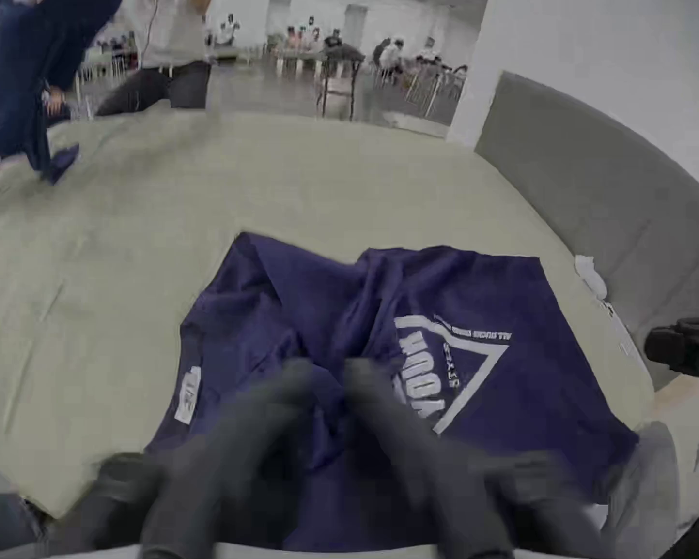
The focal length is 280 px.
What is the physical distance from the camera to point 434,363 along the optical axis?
313 mm

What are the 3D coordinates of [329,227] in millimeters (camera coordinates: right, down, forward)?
(-34, -87, 459)

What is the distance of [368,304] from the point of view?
319 mm

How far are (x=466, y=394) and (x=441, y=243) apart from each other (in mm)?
281

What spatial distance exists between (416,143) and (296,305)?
84.1 centimetres

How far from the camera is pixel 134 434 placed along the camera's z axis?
19.0cm

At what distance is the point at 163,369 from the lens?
0.802 feet

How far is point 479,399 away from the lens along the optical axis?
0.304 metres

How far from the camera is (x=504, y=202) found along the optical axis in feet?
2.322

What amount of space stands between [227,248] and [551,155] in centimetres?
93.1

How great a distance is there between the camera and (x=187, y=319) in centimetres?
28.8

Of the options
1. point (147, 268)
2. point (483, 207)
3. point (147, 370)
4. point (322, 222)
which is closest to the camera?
point (147, 370)

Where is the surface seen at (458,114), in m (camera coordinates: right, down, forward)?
(0.657, -0.944, 1.343)

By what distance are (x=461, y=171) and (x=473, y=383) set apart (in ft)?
2.299

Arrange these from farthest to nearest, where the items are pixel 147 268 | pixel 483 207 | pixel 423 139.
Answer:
pixel 423 139 > pixel 483 207 > pixel 147 268

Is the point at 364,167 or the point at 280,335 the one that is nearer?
the point at 280,335

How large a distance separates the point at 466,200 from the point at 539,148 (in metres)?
0.400

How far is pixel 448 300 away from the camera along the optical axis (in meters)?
0.398

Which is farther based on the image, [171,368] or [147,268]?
[147,268]

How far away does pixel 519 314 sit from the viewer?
1.340 feet

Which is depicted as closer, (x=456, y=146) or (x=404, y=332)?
(x=404, y=332)

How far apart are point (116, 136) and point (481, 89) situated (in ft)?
5.290

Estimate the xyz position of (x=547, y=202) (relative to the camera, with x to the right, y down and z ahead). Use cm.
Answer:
(63.1, -22.3, 71.0)
